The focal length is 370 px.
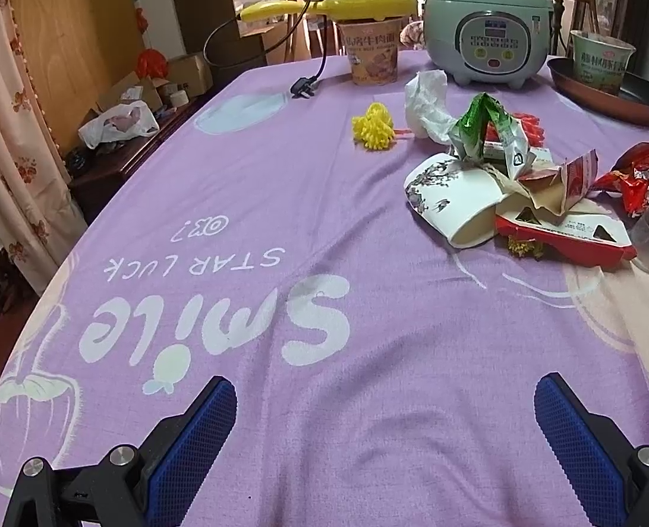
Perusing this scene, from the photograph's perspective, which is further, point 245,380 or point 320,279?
point 320,279

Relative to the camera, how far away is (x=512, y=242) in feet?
0.78

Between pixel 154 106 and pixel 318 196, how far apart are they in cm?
191.6

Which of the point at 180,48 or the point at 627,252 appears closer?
the point at 627,252

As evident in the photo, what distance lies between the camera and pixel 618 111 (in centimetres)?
37.1

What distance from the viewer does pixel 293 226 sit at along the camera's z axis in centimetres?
31.0

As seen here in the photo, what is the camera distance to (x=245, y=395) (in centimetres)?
20.3

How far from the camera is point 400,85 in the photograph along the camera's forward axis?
53.6 cm

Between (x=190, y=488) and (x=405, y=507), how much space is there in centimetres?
11.1

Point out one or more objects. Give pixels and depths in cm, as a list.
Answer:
- purple tablecloth (278, 204): 33.8 cm

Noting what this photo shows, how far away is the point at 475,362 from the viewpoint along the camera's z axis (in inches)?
7.43

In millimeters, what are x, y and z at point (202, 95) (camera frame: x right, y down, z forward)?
(-805, -1046, 2057)

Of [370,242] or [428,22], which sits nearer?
[370,242]

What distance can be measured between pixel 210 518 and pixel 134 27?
269.4 centimetres

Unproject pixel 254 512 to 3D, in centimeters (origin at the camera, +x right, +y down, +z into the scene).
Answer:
(-4.1, 12.4, 15.2)

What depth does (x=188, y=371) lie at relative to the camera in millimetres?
223

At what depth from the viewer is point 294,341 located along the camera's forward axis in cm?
22.5

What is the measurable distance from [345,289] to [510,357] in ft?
0.38
